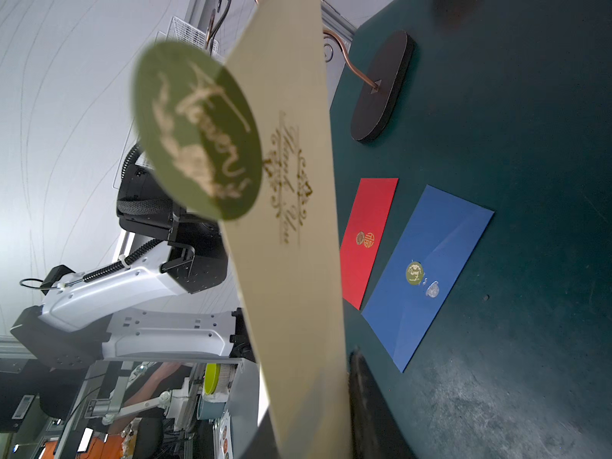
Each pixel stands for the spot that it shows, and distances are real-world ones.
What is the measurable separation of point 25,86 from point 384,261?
2.511 ft

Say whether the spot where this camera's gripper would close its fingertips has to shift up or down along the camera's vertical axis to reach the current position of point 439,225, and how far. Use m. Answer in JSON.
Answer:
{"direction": "up", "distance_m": 0.054}

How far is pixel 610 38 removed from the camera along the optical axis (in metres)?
0.224

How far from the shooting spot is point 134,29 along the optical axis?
572 mm

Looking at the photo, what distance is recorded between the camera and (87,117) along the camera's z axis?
1.933ft

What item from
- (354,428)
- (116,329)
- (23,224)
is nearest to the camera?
(354,428)

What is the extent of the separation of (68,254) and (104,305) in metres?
0.405

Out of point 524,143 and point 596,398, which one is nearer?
point 596,398

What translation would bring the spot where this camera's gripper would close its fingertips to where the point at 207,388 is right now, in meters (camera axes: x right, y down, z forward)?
(-0.320, 0.431, 0.763)

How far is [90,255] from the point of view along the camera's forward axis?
0.663 m

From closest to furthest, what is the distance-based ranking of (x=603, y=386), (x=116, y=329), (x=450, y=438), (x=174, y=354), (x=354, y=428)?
(x=354, y=428)
(x=603, y=386)
(x=450, y=438)
(x=116, y=329)
(x=174, y=354)

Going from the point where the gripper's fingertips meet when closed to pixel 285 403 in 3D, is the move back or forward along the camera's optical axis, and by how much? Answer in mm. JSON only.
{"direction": "back", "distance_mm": 41}

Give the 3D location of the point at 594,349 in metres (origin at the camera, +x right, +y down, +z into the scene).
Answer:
(0.223, 0.087, 0.187)

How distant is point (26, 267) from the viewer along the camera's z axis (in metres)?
0.632

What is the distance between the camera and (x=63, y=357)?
403 mm

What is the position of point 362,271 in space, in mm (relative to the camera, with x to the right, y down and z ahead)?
(100, 66, 440)

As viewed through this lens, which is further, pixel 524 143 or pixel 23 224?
pixel 23 224

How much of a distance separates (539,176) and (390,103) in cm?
29.8

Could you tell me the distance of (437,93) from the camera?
0.399 m

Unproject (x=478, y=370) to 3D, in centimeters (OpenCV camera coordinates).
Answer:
(17.5, 13.3, 25.2)

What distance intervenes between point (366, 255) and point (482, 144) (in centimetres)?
22.6

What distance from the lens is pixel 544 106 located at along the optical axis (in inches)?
10.22

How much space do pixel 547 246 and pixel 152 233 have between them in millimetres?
420

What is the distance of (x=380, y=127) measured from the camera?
1.612ft

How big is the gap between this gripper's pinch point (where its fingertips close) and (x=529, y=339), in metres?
0.238

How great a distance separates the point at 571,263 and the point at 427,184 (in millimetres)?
189

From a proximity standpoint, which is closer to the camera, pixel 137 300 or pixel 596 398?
pixel 596 398
